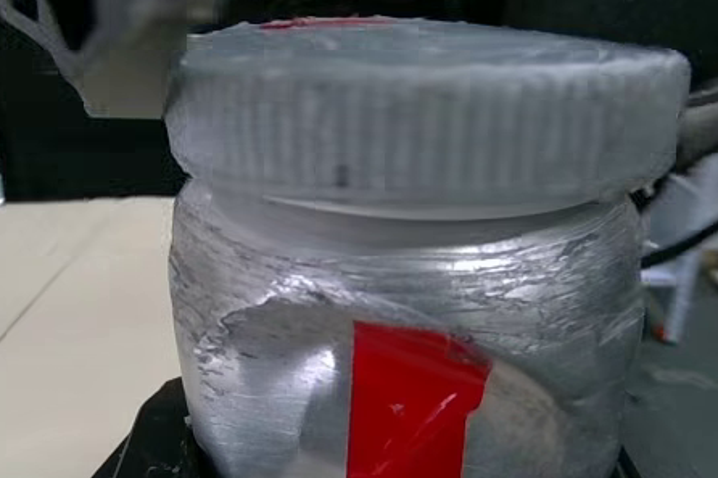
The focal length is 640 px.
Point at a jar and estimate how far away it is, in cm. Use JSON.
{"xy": [404, 477], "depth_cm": 5.9}
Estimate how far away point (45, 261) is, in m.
0.548
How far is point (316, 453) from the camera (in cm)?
6.0
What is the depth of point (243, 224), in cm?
6.1
